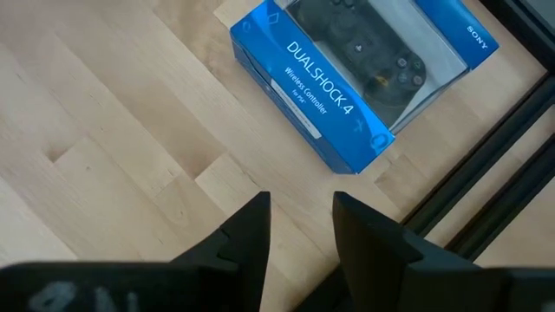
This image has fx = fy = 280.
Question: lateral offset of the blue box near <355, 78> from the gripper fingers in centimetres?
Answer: 6.2 cm to the right or so.

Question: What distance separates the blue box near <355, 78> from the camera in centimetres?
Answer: The blue box near <355, 78> sits about 25.9 cm away.

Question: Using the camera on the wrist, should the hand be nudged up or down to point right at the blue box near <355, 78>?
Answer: Up.

